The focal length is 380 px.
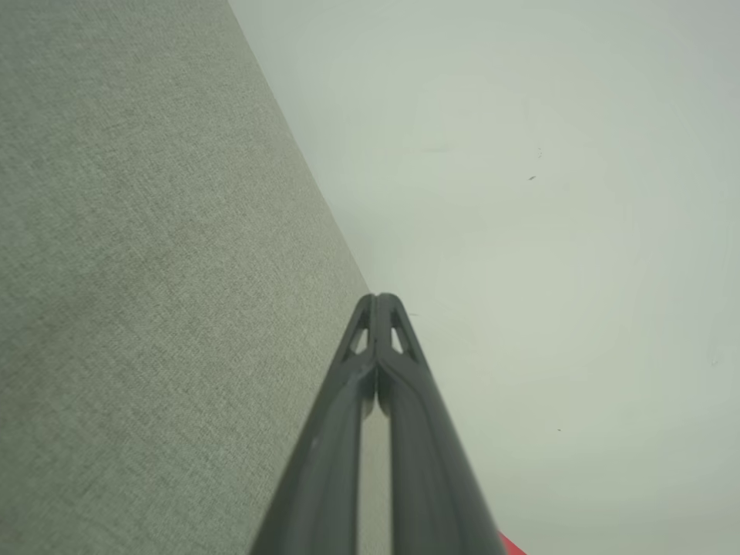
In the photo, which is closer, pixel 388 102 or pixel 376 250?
pixel 388 102

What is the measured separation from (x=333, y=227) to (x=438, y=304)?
12.61 inches

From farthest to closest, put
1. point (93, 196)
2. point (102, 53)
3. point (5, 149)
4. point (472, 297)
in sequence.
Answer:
point (472, 297) → point (102, 53) → point (93, 196) → point (5, 149)

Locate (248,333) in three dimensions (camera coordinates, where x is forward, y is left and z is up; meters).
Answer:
(0.214, 0.069, -0.031)

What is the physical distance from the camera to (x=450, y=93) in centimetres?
47.3

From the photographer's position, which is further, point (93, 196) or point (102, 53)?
point (102, 53)

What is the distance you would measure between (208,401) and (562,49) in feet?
1.691

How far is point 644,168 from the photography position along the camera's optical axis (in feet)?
1.613

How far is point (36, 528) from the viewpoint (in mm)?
114

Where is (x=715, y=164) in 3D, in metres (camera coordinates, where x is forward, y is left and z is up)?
(0.471, -0.450, 0.147)

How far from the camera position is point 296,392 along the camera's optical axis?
9.45 inches

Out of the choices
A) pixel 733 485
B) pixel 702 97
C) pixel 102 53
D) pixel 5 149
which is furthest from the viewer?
pixel 733 485

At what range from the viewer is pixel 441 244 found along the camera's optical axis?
0.591 metres

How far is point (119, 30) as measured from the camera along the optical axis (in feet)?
0.611

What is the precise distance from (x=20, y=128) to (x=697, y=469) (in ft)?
3.855

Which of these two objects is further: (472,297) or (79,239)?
(472,297)

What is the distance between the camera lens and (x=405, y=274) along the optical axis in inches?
24.79

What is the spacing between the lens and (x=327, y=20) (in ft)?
1.461

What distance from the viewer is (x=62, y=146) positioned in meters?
0.145

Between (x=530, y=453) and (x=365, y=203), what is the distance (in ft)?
2.214

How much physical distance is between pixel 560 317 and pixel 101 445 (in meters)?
0.651

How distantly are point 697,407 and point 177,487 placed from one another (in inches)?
35.76

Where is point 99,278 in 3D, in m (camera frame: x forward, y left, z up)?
(0.148, 0.107, 0.000)
